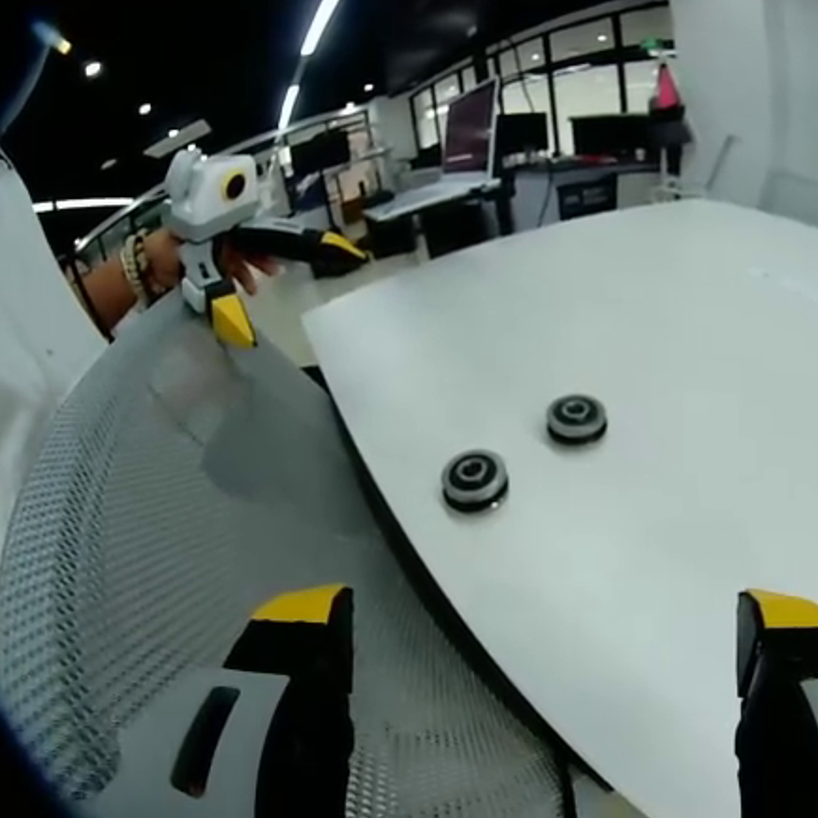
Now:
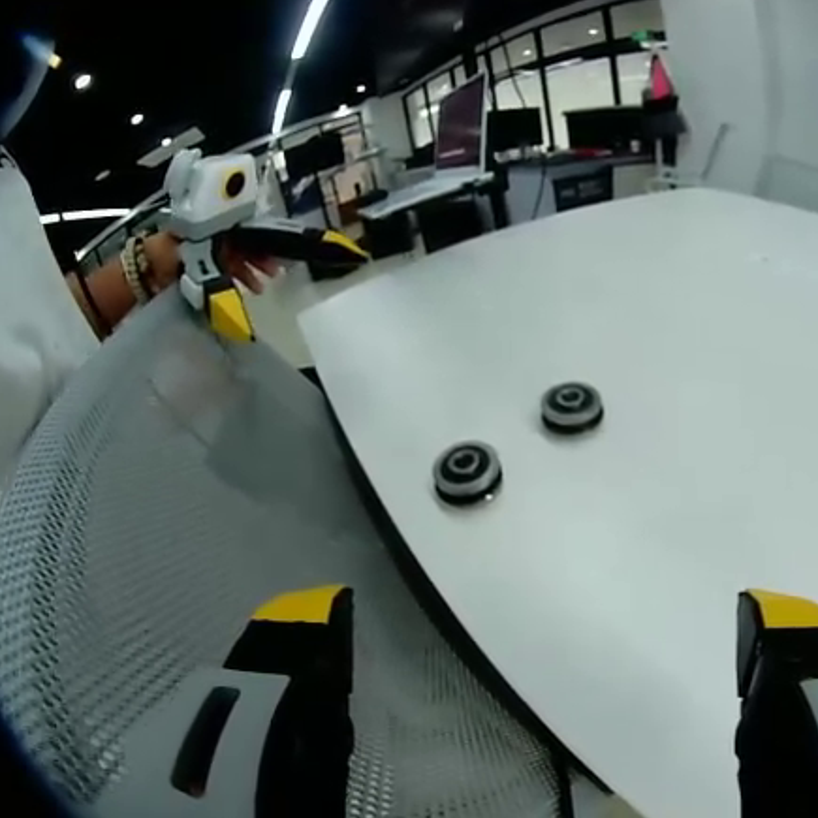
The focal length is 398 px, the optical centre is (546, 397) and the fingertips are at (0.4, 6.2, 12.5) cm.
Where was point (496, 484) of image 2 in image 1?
[503, 492]
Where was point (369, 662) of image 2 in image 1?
[377, 663]
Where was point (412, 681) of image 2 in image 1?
[414, 681]
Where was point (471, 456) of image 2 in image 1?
[478, 464]
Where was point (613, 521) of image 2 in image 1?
[616, 530]
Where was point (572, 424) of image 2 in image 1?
[577, 435]
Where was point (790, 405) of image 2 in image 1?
[790, 420]
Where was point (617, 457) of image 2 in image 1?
[621, 467]
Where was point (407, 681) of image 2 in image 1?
[408, 681]
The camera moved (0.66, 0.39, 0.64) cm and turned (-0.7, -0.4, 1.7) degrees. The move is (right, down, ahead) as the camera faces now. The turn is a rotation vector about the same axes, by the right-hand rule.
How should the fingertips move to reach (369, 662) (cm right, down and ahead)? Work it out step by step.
Match in image 1: (377, 663)
Lens distortion: too large to triangulate
Depth ≈ 13.2 cm
Right of the camera ≈ -7.7 cm
Down from the camera ≈ 11.5 cm
Offset = (right, down, depth) − fingertips = (-7.7, 11.5, 13.2) − (0.4, 6.2, 12.5) = (-8.1, 5.3, 0.7) cm
Between the fingers? no
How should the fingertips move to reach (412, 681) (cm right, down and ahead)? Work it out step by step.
Match in image 1: (414, 681)
Lens distortion: too large to triangulate
Depth ≈ 13.4 cm
Right of the camera ≈ -5.8 cm
Down from the camera ≈ 12.4 cm
Offset = (right, down, depth) − fingertips = (-5.8, 12.4, 13.4) − (0.4, 6.2, 12.5) = (-6.2, 6.2, 0.9) cm
Between the fingers? no
